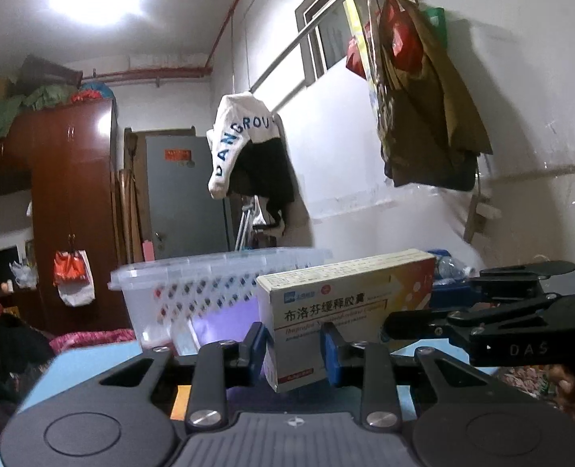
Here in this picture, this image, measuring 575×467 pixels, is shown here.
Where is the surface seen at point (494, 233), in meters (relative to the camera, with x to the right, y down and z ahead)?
(0.558, -0.013, 0.671)

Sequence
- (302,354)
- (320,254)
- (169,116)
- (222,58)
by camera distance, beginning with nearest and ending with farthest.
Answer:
(302,354)
(320,254)
(222,58)
(169,116)

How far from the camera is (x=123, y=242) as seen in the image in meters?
2.438

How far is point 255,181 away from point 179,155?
162.5 centimetres

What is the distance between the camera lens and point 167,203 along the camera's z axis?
8.851ft

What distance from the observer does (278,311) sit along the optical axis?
0.451ft

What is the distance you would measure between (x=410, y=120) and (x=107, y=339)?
1.381 metres

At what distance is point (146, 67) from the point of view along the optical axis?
2.701 meters

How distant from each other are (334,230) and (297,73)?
0.890 metres

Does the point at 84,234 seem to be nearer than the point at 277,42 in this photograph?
No

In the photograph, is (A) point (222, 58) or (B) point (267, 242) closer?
(B) point (267, 242)

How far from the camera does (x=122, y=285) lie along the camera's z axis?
10.88 inches

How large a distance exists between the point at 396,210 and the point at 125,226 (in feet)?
7.896

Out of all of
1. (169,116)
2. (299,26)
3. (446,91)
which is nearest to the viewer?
(446,91)

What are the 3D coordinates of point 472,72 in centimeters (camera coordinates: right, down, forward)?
(52.7, -48.3, 65.2)

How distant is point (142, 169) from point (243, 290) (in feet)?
9.200

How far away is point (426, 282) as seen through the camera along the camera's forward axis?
0.193 metres

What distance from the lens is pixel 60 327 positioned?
6.168 feet

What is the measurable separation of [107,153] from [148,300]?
247.2 cm

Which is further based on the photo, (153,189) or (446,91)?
(153,189)

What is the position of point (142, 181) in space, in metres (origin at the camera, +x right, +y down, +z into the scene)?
(-1.417, -0.537, 2.667)

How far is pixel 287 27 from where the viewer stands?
150.8 centimetres

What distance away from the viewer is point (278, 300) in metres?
0.136
